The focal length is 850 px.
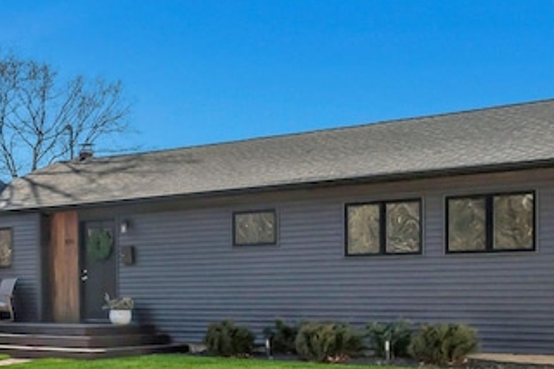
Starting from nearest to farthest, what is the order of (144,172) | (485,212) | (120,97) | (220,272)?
(485,212) < (220,272) < (144,172) < (120,97)

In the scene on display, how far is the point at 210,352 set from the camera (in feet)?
46.4

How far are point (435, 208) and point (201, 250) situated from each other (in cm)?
449

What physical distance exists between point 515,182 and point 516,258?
3.58 feet

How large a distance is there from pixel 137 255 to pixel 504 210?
23.2 ft

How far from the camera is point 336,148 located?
52.7ft

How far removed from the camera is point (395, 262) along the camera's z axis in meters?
13.3

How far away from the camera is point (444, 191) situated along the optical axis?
13.0 metres

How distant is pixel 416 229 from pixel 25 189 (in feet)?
33.1

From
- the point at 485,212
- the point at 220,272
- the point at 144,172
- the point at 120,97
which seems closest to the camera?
the point at 485,212

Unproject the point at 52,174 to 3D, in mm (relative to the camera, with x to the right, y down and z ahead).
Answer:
(-5443, -250, 20468)

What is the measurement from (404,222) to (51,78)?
924 inches

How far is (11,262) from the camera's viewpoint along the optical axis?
59.2 feet

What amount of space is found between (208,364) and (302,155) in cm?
538

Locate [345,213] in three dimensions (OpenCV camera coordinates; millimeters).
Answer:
(1104, 482, 13902)

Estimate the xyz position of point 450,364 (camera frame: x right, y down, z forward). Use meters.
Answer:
(2.42, 2.51, 11.95)

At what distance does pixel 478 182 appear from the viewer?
1268cm

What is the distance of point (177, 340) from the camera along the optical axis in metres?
15.6

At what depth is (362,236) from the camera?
13741 mm

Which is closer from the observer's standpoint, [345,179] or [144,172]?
[345,179]

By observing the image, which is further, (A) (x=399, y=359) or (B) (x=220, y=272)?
(B) (x=220, y=272)

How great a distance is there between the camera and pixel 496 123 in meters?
14.9

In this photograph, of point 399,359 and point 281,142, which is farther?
point 281,142
